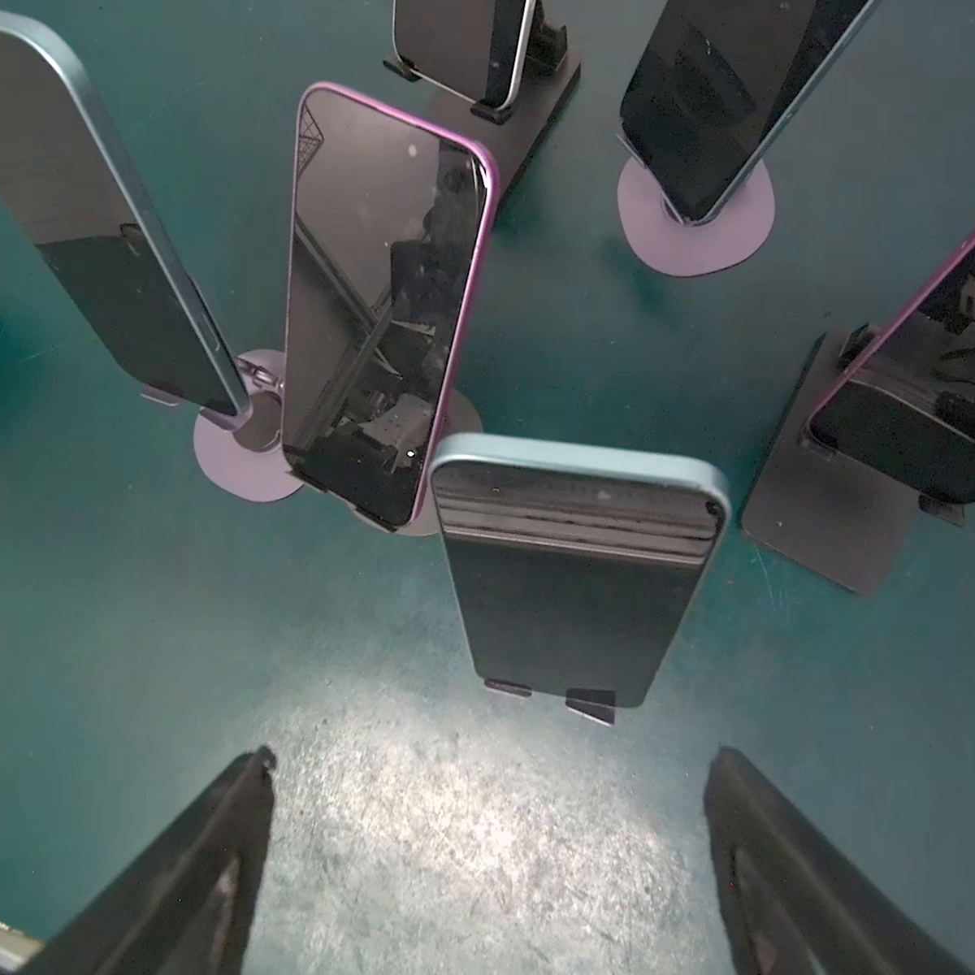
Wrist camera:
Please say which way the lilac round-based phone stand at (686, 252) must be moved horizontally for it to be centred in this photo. left
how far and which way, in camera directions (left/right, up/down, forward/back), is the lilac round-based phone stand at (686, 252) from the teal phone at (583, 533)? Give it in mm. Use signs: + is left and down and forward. -86, -128, +169
